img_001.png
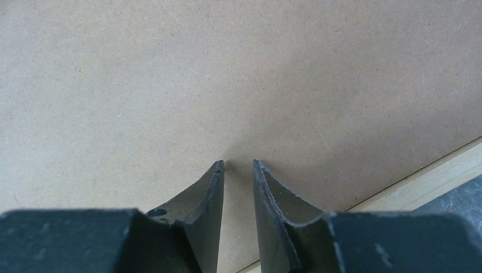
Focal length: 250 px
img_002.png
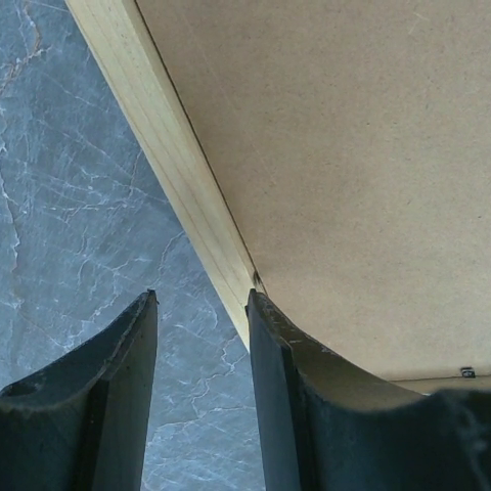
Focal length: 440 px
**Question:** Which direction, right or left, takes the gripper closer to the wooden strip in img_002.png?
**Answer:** left

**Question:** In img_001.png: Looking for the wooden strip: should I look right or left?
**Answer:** right

